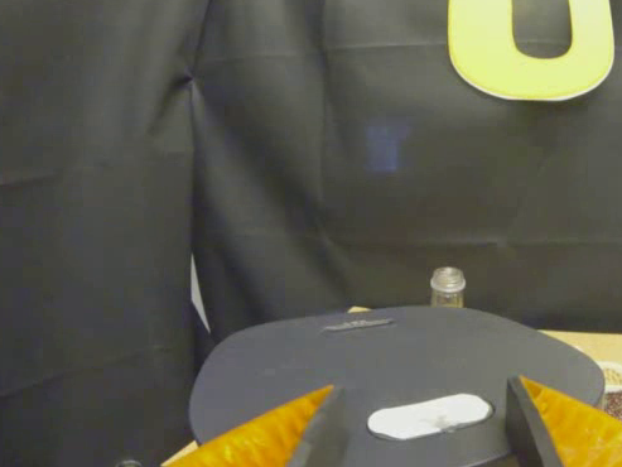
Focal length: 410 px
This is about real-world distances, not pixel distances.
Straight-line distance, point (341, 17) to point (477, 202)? 16.6 inches
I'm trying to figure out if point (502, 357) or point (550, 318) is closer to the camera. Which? point (502, 357)
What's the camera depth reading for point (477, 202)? 22.1 inches
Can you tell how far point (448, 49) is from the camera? 20.8 inches
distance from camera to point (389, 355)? 8.0 inches
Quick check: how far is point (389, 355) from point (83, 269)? 23.5 inches
